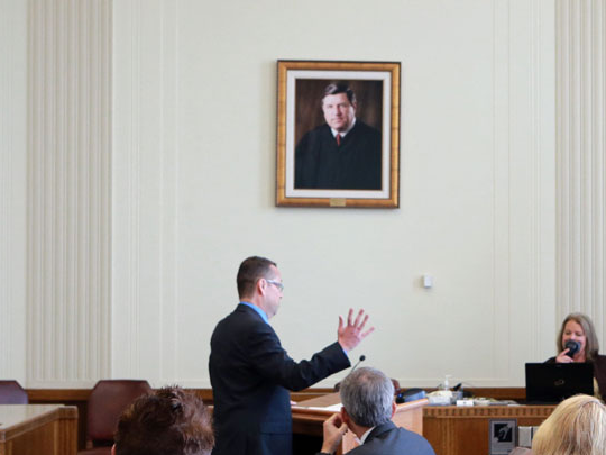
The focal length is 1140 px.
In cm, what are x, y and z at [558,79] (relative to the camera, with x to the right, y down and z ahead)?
(195, -113, 867)

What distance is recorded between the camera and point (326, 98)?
867 centimetres

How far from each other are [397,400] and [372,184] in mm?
2628

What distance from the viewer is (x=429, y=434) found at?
260 inches

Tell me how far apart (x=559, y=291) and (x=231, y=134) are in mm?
2753

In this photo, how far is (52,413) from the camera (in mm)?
6491

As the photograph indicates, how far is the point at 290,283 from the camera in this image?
8.68m

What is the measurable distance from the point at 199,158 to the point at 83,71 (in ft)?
3.56

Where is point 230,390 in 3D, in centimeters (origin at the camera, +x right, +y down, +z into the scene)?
(-33, 74, 519)

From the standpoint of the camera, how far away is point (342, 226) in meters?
8.67

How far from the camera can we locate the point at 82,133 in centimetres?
876

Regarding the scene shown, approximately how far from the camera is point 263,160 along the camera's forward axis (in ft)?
28.6

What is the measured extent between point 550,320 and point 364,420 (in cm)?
491

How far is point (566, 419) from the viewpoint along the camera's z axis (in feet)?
10.3

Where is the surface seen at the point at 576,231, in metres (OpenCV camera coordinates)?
(2.07, 0.03, 8.57)

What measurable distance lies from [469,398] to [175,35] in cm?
358

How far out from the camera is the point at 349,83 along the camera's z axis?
8.68m

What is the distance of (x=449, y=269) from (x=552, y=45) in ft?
6.18
